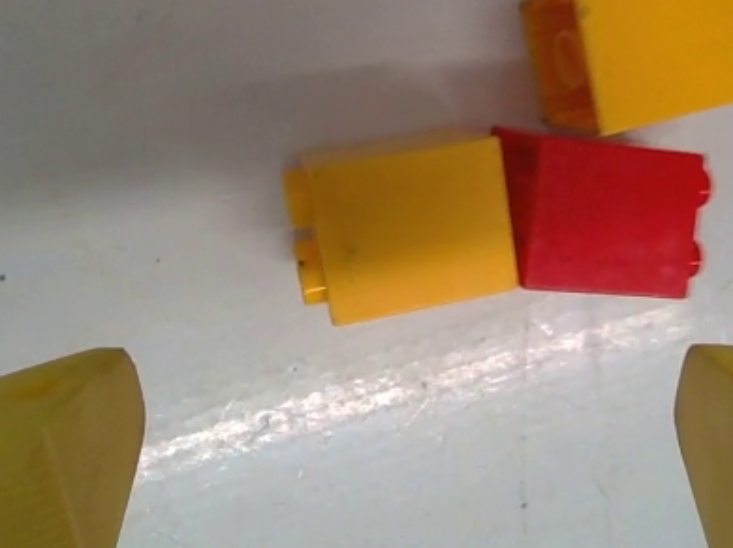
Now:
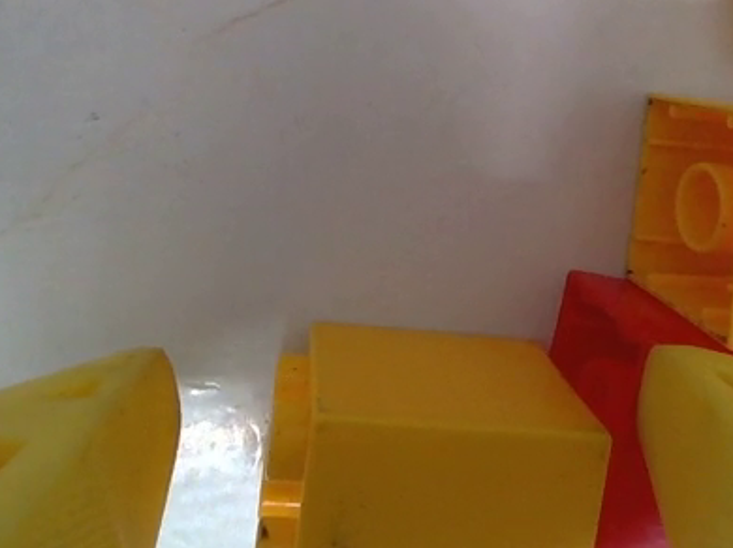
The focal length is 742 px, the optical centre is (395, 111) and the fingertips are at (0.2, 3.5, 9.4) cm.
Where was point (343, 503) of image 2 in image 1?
[343, 222]
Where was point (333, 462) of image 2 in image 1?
[330, 190]
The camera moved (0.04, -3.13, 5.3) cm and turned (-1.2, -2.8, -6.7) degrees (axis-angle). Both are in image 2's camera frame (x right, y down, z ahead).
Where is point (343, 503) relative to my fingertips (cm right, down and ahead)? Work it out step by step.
In image 1: (343, 222)
Lens distortion: small
With the camera's turn undone = (343, 222) rotated by (1.2, 2.8, 6.7) degrees = (368, 201)
Disparity in y = 201 - 503 = -302 px
Pixels from centre = 201 - 111 = 90 px
Depth = (focal length · move down - pixels from centre · move ahead) / disparity = (742 · (-3.13) - 90 · 5.3) / (-302) = (-2322.46 - 477) / (-302) = -2799.46 / (-302) = 9.3 cm
Right of the camera = (x - centre x) · depth / focal length = (343 - 395) · 9.3 / 742 = -0.7 cm
Down from the camera = (y - centre y) · depth / focal length = (503 - 111) · 9.3 / 742 = 4.9 cm
From the fingertips = (right, down, depth) - fingertips = (-0.7, 4.9, 9.3) - (0.2, 3.5, 9.4) = (-0.9, 1.4, -0.1) cm
Between the fingers? maybe
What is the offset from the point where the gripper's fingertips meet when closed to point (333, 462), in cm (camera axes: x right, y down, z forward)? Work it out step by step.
In image 1: (330, 190)
Lens distortion: small
With the camera's turn undone = (330, 190) rotated by (1.2, 2.8, 6.7) degrees = (359, 168)
Disparity in y = 168 - 462 = -294 px
Pixels from centre = 168 - 111 = 57 px
Depth = (focal length · move down - pixels from centre · move ahead) / disparity = (742 · (-3.13) - 57 · 5.3) / (-294) = (-2322.46 - 302.1) / (-294) = -2624.56 / (-294) = 8.9 cm
Right of the camera = (x - centre x) · depth / focal length = (333 - 395) · 8.9 / 742 = -0.7 cm
Down from the camera = (y - centre y) · depth / focal length = (462 - 111) · 8.9 / 742 = 4.2 cm
From the fingertips = (right, down, depth) - fingertips = (-0.7, 4.2, 8.9) - (0.2, 3.5, 9.4) = (-0.9, 0.7, -0.5) cm
Between the fingers? yes
